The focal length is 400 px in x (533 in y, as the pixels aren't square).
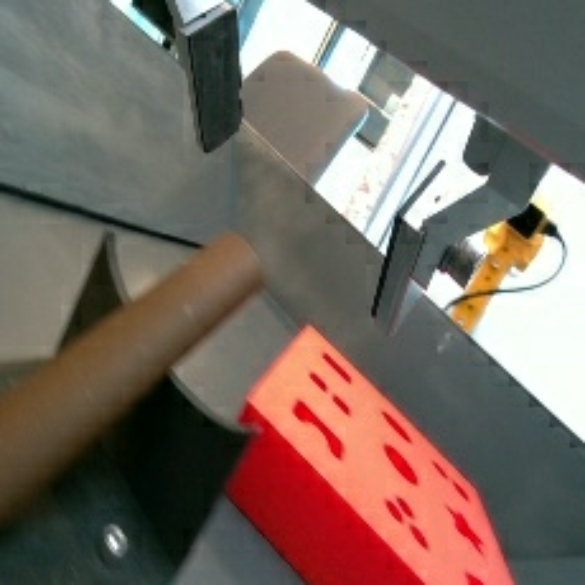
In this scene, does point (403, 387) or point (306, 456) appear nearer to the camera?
point (306, 456)

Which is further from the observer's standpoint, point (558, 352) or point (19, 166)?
point (558, 352)

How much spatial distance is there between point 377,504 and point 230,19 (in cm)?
23.0

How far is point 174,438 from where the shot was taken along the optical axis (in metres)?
0.19

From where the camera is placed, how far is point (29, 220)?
1.062ft

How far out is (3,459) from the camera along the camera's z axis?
0.14m

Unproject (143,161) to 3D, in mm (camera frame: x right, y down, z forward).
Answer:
(-184, -121, 479)

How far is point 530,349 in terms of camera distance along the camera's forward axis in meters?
2.48

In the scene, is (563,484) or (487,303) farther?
(487,303)

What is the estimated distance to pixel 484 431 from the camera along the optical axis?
0.53 metres

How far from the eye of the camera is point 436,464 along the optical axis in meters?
0.41

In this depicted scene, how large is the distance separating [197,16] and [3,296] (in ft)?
0.66

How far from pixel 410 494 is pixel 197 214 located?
0.40 meters

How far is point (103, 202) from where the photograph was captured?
41.6 cm

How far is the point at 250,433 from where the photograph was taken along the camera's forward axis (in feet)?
0.57

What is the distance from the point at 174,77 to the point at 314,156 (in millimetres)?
561

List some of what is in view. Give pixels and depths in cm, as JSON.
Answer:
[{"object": "peg", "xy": [113, 380], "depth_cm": 16.3}]

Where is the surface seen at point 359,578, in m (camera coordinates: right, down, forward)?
(0.041, 0.130, 0.242)
